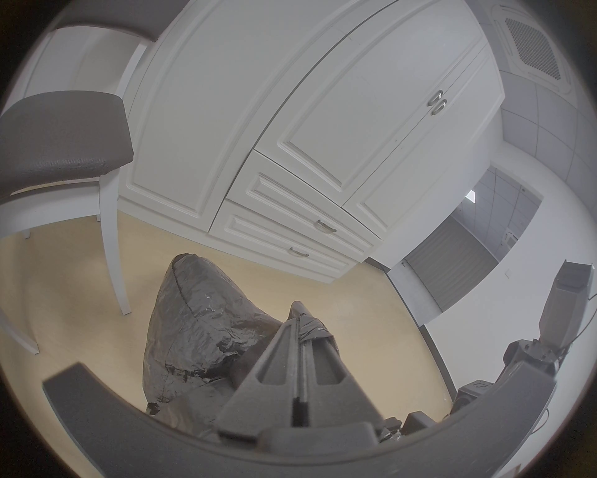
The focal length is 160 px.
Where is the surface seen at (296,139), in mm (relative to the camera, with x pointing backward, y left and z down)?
(-436, 6, -300)

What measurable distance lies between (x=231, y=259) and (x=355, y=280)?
1102 millimetres

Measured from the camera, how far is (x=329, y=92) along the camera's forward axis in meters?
0.353

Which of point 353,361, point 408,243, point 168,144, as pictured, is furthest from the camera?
point 408,243

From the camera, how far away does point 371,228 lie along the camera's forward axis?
76.1cm

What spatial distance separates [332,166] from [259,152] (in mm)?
246

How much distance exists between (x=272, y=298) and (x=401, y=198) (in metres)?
0.755

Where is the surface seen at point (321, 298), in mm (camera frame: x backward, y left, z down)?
(-896, -138, 340)

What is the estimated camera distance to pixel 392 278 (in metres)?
2.303

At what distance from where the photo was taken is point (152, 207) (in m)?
0.454

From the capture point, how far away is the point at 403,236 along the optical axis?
1836mm

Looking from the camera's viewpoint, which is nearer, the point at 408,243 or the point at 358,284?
the point at 358,284

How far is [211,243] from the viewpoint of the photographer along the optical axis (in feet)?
2.072

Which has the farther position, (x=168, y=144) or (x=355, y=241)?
(x=355, y=241)

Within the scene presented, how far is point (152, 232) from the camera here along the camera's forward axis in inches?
19.28

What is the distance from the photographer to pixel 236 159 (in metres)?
0.437

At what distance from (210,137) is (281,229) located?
41.2 centimetres

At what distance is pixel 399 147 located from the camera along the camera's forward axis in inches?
19.65

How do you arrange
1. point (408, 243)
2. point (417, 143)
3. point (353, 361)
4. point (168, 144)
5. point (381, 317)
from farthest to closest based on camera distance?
point (408, 243) > point (381, 317) > point (353, 361) > point (417, 143) > point (168, 144)

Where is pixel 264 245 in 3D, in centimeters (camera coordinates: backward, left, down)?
(-69.5, 14.7, 2.5)

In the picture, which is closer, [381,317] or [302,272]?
[302,272]

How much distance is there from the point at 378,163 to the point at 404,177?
170 millimetres

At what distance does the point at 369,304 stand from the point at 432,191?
965 millimetres
